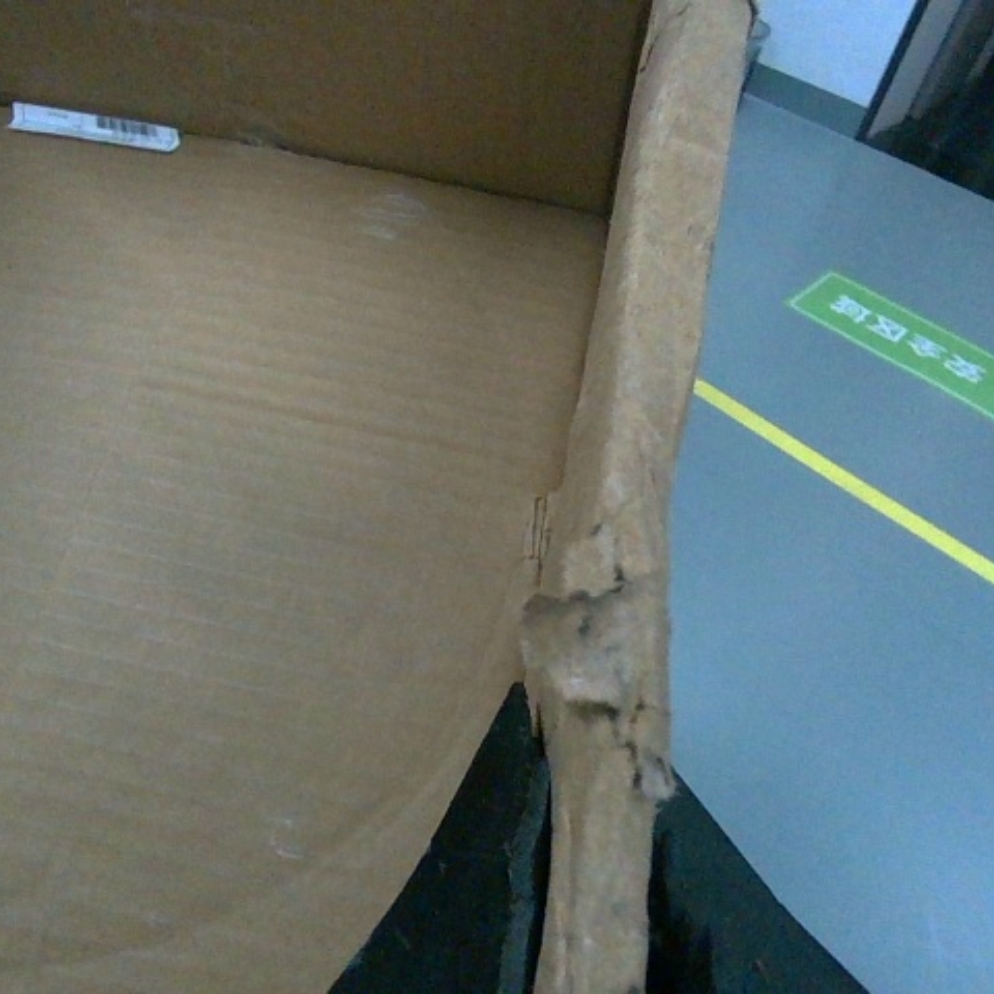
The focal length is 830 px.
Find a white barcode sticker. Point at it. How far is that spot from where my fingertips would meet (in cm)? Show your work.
Where the fingertips would meet: at (560, 700), depth ≈ 10.1 cm
White barcode sticker: at (96, 129), depth ≈ 31.1 cm
Ahead = object depth - fingertip depth = 31.1 - 10.1 = 21.0 cm
Right of the fingertips ≈ -15.6 cm
Down from the fingertips ≈ -16.7 cm
Straight-line distance = sqrt(ahead^2 + right^2 + down^2) = sqrt(21.0^2 + (-15.6)^2 + (-16.7)^2) = 31.0 cm
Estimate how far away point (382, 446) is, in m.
0.268
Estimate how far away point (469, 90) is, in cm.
26.5
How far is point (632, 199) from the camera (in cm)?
10.6
